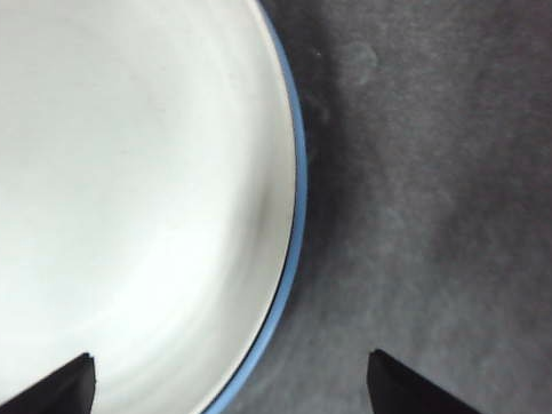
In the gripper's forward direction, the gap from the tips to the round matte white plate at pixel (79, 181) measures 0.072m.
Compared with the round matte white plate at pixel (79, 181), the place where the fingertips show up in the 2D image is lower.
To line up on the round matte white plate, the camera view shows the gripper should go up.
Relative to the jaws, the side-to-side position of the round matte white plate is 0.053m left.
